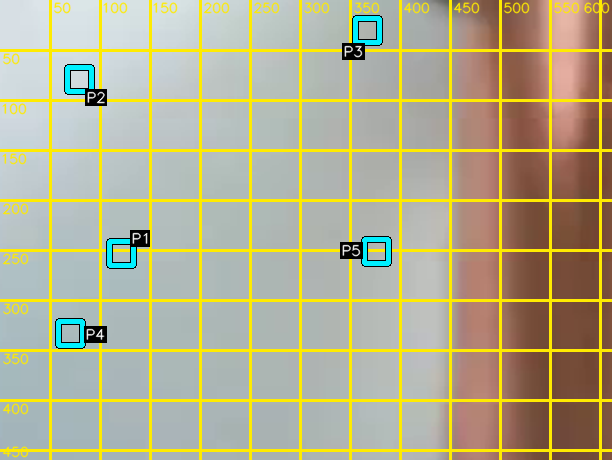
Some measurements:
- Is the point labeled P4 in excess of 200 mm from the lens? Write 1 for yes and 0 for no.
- 0
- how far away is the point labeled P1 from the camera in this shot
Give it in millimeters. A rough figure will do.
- around 149 mm
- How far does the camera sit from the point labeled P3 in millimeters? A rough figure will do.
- around 131 mm
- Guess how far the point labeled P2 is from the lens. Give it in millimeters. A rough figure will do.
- around 135 mm
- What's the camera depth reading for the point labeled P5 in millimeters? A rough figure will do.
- around 147 mm
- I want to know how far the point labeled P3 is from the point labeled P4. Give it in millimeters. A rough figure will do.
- around 67 mm
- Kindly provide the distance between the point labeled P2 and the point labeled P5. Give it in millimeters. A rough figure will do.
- around 49 mm
